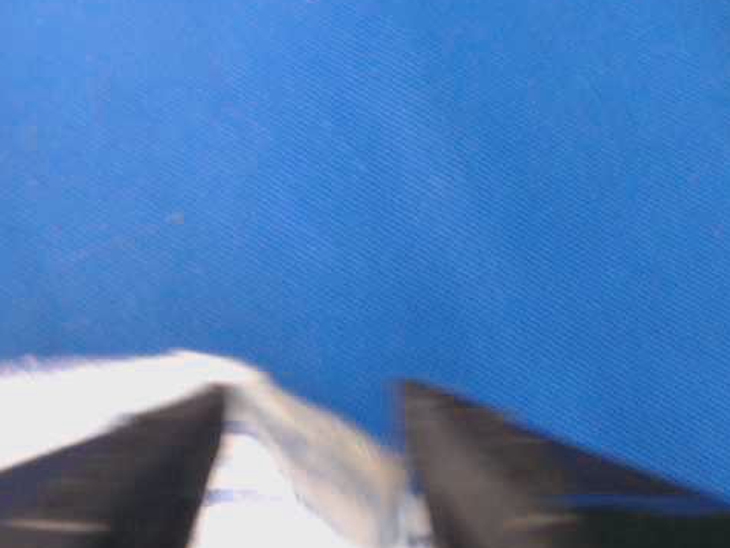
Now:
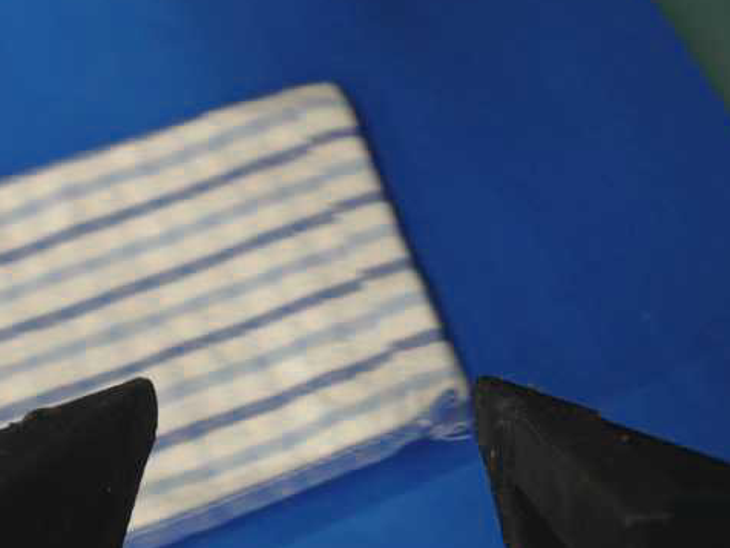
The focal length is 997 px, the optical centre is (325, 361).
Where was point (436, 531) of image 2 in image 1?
out of view
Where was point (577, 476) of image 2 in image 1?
on the gripper
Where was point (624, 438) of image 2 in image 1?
on the gripper
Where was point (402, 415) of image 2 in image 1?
out of view
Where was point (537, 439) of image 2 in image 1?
on the gripper
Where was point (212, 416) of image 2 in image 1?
out of view
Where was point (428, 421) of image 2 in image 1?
out of view
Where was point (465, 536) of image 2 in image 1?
out of view
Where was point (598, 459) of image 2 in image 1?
on the gripper
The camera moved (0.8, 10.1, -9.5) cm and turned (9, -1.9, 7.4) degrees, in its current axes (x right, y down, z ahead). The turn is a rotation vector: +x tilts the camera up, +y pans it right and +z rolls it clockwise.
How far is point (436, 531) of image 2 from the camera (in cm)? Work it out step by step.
Same point in image 1: out of view, so can't triangulate
Depth by eye ≈ 28.2 cm
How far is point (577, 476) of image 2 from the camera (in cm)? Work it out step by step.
Same point in image 1: it moves with the camera, so can't triangulate
Depth by eye ≈ 10.5 cm
